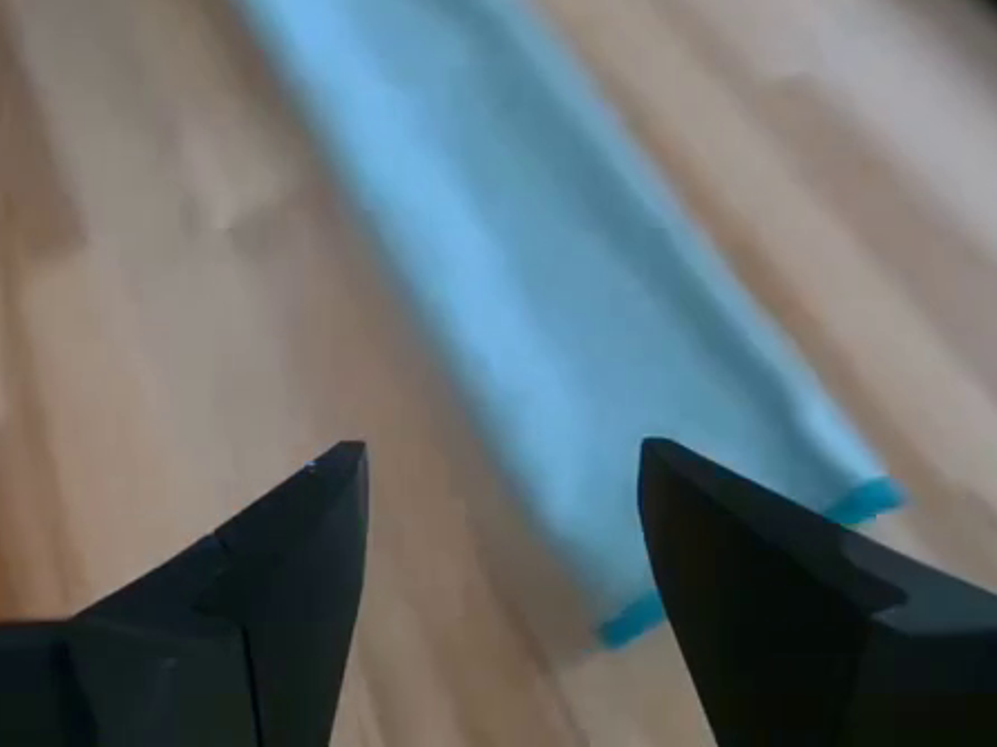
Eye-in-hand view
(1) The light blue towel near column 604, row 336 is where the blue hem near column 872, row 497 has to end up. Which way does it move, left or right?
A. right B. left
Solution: B
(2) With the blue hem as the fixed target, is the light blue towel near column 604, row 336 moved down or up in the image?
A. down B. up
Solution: A
